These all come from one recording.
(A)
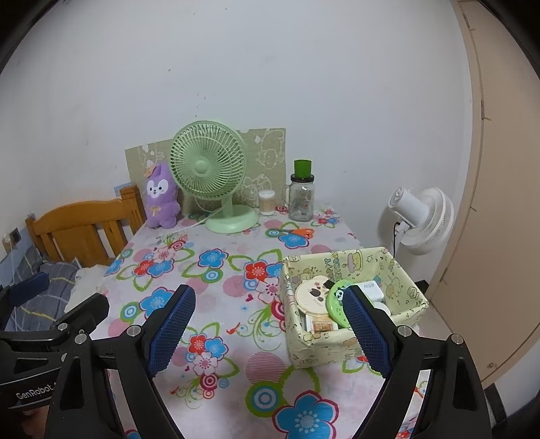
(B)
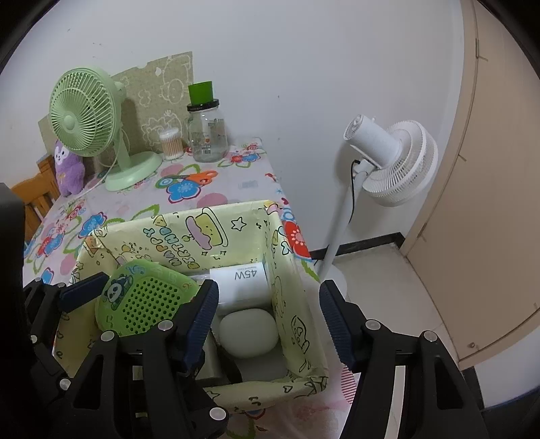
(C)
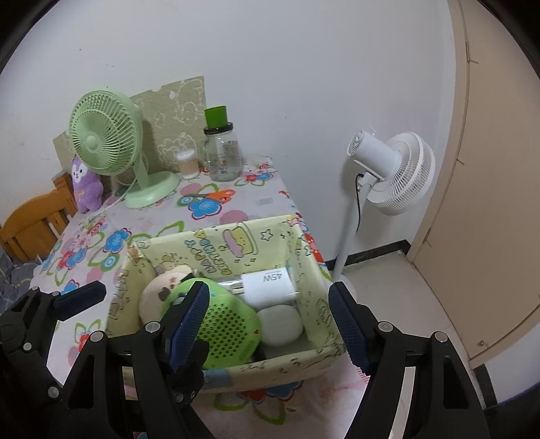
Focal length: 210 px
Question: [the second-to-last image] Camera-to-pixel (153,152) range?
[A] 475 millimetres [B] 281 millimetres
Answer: [A] 475 millimetres

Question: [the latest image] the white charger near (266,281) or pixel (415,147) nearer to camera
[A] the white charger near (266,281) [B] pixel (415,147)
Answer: [A] the white charger near (266,281)

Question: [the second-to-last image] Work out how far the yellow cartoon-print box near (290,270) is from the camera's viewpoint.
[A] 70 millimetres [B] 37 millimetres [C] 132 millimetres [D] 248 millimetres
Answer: [C] 132 millimetres

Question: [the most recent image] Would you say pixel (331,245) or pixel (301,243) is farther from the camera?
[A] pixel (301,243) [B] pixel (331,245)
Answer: [B] pixel (331,245)

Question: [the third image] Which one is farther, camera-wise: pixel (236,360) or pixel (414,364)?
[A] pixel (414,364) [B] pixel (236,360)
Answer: [B] pixel (236,360)

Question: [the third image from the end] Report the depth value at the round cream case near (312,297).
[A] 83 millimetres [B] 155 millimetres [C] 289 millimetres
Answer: [C] 289 millimetres

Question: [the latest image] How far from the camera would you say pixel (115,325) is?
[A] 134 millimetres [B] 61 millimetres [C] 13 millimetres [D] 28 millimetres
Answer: [A] 134 millimetres

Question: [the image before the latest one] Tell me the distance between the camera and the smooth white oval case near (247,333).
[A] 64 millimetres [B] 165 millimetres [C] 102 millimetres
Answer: [B] 165 millimetres

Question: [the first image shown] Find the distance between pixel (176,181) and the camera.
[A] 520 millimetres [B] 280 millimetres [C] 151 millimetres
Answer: [A] 520 millimetres

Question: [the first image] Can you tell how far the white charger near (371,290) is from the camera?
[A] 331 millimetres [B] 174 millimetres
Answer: [A] 331 millimetres

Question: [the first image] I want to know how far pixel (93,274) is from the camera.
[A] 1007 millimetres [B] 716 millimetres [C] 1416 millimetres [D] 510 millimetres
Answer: [D] 510 millimetres

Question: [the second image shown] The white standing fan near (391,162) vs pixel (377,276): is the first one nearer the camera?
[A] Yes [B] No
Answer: [A] Yes

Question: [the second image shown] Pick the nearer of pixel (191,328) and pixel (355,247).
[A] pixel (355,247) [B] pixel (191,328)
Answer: [B] pixel (191,328)

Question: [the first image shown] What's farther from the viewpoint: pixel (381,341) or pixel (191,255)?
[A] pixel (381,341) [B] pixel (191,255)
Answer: [B] pixel (191,255)

